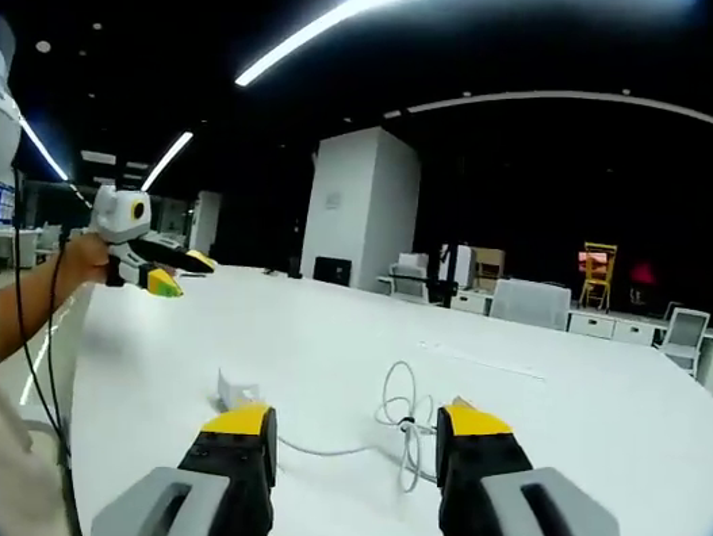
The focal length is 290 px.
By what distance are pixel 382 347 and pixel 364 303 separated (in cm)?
53.6

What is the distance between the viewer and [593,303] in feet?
6.802

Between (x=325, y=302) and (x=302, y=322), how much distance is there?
0.333 meters

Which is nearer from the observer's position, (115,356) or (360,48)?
(115,356)

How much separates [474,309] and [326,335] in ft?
6.846

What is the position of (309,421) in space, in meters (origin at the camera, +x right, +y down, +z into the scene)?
(-0.046, 0.148, 0.246)

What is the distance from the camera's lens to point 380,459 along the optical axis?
0.651 ft

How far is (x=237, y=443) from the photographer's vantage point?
7.3 centimetres

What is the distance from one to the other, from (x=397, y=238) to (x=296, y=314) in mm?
2944

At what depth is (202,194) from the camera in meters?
4.457

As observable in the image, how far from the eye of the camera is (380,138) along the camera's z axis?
3091mm

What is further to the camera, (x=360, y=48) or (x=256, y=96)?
(x=256, y=96)

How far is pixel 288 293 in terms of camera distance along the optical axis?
1.086 m

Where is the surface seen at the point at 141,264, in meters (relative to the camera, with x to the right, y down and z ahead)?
(-0.273, -0.005, 0.290)

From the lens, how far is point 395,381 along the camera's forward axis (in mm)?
376

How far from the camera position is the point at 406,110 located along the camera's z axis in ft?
9.226

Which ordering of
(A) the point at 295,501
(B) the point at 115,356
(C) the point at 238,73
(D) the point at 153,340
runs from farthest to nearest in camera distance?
1. (C) the point at 238,73
2. (D) the point at 153,340
3. (B) the point at 115,356
4. (A) the point at 295,501

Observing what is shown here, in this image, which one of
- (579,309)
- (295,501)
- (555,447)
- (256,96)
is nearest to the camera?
(295,501)

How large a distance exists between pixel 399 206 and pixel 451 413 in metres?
3.559

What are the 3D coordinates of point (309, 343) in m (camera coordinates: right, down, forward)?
(-0.085, 0.135, 0.499)

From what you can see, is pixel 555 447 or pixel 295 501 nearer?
pixel 295 501

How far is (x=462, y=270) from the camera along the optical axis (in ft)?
8.240

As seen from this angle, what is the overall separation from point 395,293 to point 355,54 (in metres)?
2.379
